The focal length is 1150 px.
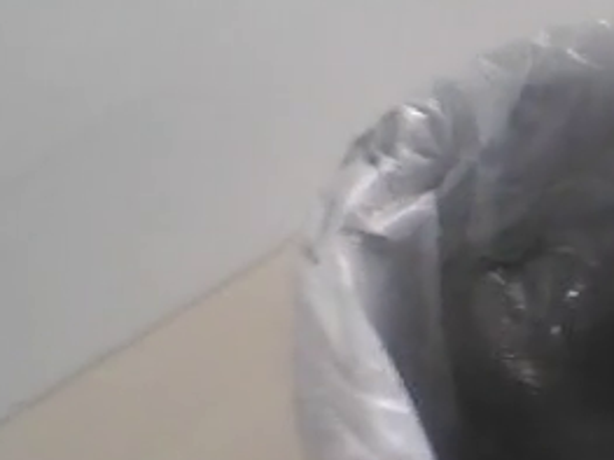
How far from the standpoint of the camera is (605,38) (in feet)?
1.25

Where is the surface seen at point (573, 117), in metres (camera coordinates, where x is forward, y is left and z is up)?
(0.395, -0.092, 0.039)

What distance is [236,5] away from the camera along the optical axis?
52.5 cm

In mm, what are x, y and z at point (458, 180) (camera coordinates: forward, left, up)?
(383, -51, 17)

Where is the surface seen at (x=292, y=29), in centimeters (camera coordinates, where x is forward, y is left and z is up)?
(55.6, 0.6, 9.4)

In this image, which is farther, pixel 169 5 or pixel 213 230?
pixel 213 230

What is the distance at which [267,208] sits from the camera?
622 mm

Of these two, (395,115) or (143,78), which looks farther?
(143,78)

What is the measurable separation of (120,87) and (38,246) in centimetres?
8.2

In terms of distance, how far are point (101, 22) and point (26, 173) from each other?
72 mm

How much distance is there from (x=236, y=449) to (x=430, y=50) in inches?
9.38

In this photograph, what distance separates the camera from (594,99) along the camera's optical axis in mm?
392

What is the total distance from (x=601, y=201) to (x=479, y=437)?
0.342 feet

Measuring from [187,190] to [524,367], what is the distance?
0.696 ft

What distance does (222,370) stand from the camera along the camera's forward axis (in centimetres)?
60.2

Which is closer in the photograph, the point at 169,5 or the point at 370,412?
the point at 370,412

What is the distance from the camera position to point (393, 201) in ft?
1.18

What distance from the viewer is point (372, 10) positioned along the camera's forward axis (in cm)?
58.3

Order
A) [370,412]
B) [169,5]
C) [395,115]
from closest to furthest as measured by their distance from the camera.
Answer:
[370,412], [395,115], [169,5]

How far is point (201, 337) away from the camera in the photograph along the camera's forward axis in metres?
0.62

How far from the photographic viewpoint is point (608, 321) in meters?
0.46

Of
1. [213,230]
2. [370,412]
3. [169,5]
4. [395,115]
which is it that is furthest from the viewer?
[213,230]

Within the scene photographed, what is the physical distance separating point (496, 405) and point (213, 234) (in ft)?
0.72
